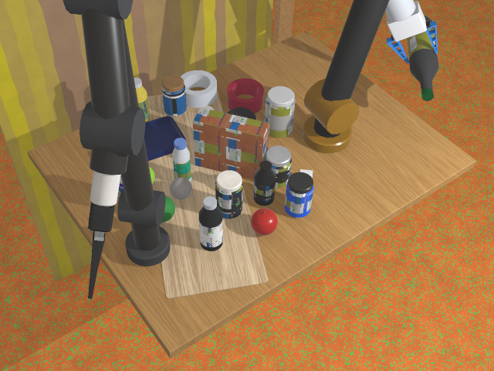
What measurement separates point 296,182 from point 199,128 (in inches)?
11.04

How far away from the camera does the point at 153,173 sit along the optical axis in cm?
165.3

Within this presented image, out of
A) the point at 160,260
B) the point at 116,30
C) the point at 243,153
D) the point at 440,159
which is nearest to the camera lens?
the point at 116,30

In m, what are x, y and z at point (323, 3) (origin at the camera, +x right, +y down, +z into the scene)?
(0.447, -1.069, 3.804)

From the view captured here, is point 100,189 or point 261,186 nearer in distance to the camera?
point 100,189

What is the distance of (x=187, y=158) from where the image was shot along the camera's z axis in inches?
63.66

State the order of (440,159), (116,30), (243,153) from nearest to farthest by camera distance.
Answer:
1. (116,30)
2. (243,153)
3. (440,159)

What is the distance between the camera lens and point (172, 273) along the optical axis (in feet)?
4.908

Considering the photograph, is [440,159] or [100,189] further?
[440,159]

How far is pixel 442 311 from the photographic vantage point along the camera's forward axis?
243.9cm

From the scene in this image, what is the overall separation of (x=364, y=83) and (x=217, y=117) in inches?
22.66

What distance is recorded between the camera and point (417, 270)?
8.400 ft

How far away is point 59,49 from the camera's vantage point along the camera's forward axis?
1.839 meters

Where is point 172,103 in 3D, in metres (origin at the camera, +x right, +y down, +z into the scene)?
(-0.208, -0.228, 1.809)

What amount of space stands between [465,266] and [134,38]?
1.556 metres

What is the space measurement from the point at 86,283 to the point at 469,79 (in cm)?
218.6

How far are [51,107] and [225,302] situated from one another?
0.888 m

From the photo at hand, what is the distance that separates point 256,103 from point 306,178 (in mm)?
377

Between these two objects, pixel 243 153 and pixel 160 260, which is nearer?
pixel 160 260

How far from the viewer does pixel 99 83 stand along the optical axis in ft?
3.303

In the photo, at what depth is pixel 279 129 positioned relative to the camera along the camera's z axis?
1.774 m

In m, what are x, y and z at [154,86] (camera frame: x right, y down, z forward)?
(-0.307, -0.330, 2.156)

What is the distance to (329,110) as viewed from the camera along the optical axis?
166.6cm
